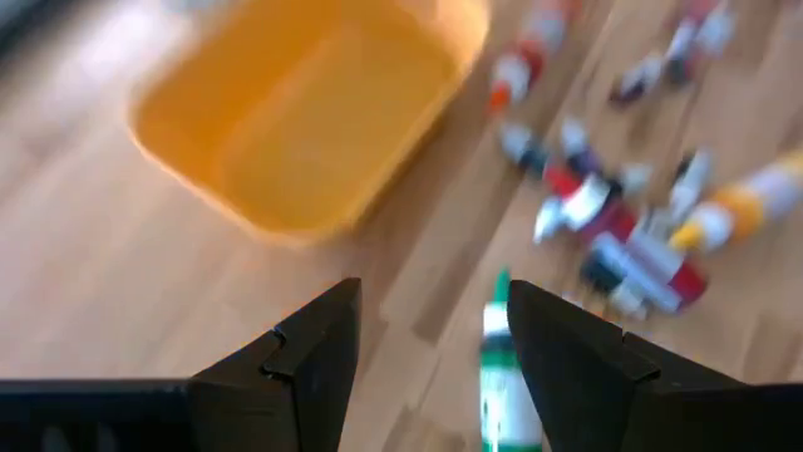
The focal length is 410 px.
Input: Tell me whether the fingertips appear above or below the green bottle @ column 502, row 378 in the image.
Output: above
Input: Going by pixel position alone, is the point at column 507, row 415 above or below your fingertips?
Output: below
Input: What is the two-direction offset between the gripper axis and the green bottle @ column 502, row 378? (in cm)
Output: 5 centimeters right, 11 centimeters down
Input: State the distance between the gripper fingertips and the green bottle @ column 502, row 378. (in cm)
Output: 16 centimeters
